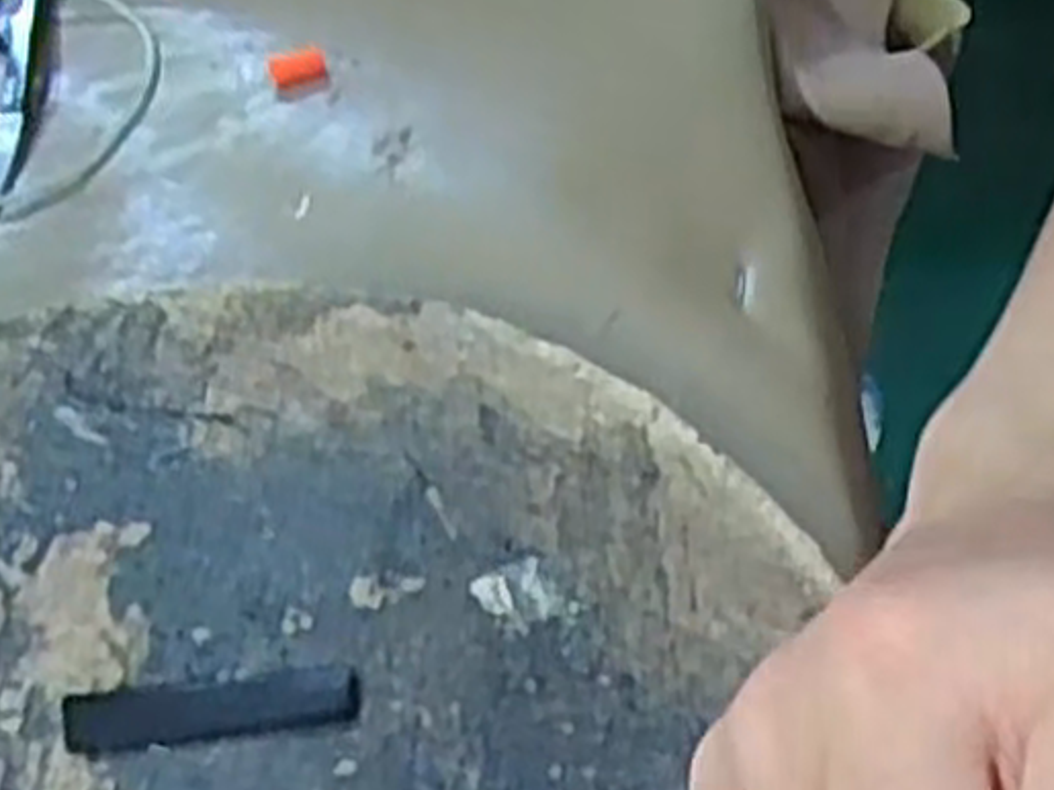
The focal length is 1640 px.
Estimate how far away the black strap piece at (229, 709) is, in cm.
27.4
